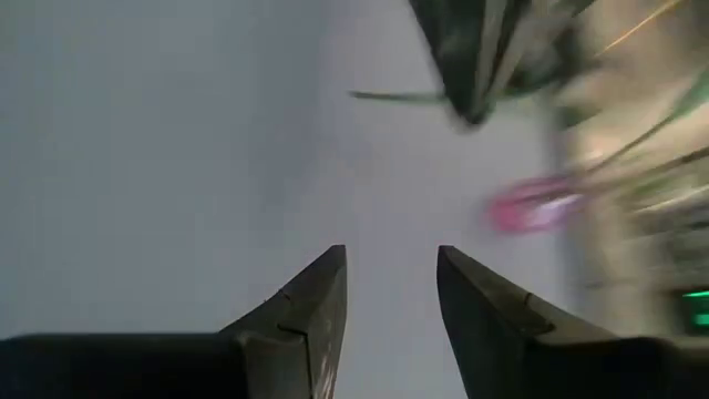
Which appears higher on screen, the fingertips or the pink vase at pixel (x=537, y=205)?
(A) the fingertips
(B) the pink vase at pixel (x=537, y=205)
(B) the pink vase at pixel (x=537, y=205)
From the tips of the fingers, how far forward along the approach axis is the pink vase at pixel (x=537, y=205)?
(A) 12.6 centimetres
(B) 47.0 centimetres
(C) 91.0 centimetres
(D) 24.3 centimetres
(D) 24.3 centimetres
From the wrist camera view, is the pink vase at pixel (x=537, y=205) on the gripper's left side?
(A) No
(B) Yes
(A) No
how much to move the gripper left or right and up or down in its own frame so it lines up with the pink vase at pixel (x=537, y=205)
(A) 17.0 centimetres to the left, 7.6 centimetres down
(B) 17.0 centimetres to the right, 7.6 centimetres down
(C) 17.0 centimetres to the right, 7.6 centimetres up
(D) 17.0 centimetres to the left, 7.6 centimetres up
(B) 17.0 centimetres to the right, 7.6 centimetres down
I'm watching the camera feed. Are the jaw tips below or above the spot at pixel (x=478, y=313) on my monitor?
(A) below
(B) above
(B) above
